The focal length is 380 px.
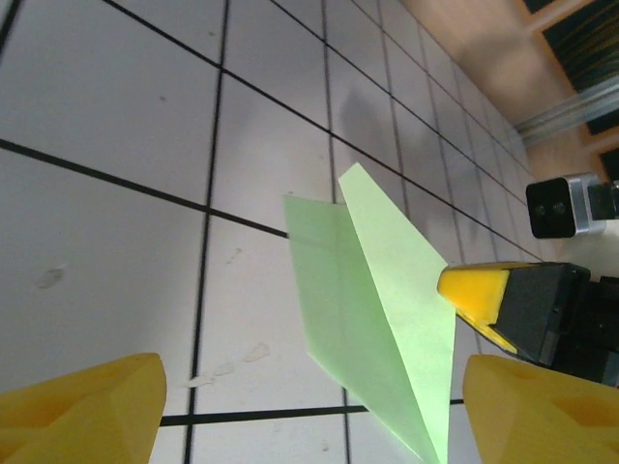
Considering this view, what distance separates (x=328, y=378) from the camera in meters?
0.23

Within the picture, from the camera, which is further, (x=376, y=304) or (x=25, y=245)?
(x=376, y=304)

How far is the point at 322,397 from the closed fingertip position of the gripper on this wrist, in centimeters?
13.7

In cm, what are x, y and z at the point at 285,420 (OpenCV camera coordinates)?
(-1.1, 9.6, 19.6)

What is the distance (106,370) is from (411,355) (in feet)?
0.66

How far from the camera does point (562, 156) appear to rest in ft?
2.58

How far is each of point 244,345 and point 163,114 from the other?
0.13 m

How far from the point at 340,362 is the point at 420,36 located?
48.8 centimetres

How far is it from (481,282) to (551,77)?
0.68 metres

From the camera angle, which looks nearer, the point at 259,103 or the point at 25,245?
the point at 25,245

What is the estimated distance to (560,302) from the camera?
8.95 inches

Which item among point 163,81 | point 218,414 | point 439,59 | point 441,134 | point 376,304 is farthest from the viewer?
point 439,59

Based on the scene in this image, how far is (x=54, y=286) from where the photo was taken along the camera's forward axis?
0.470 ft

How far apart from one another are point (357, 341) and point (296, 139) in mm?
145

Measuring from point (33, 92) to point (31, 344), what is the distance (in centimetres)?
10.3

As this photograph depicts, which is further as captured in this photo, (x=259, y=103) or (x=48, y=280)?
(x=259, y=103)

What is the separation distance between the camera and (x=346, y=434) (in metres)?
0.22

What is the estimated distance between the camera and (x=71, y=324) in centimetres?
14.3

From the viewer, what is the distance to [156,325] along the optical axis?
0.542 feet

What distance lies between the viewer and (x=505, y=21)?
594 millimetres

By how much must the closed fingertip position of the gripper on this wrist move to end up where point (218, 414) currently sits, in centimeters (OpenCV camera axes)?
(-4.2, 4.7, 7.8)

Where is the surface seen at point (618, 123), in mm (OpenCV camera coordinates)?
(599, -214, 730)

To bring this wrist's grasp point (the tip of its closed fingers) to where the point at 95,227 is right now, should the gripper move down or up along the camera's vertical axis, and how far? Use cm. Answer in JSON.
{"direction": "up", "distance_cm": 3.7}

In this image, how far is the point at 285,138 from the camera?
0.26 m

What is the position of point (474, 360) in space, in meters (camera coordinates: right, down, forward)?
(0.039, 0.030, 0.089)

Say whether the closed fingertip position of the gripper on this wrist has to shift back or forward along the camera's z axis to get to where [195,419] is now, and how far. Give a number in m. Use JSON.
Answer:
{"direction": "forward", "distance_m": 0.071}

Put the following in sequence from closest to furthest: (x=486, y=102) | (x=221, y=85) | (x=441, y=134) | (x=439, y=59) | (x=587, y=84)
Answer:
(x=221, y=85)
(x=441, y=134)
(x=439, y=59)
(x=486, y=102)
(x=587, y=84)
